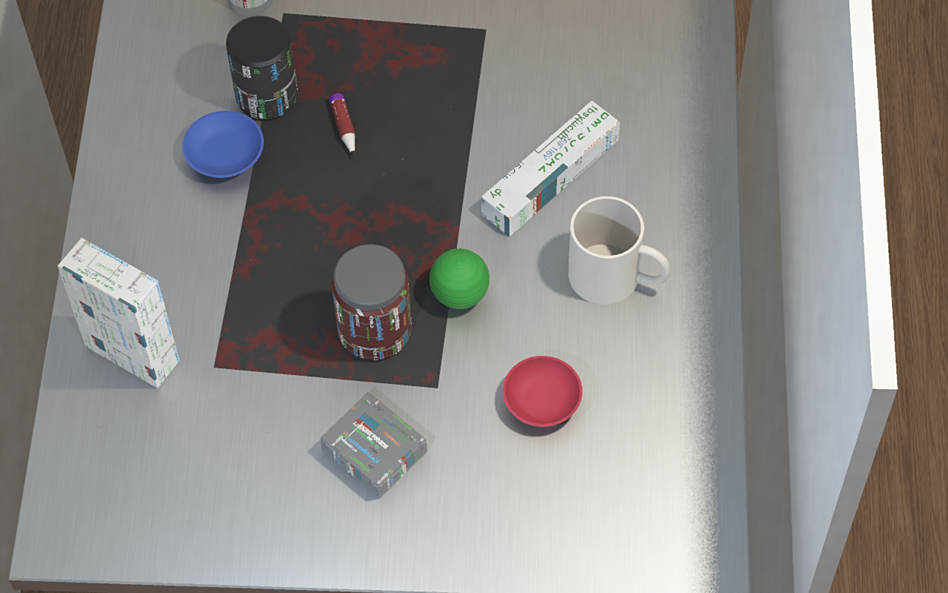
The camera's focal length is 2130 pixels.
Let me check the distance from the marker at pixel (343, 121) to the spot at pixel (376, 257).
0.28 m
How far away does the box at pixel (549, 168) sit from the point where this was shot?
2.42 m
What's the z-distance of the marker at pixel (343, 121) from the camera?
2.48 m
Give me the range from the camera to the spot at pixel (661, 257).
2.31 m
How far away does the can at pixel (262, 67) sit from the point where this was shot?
2.41 m
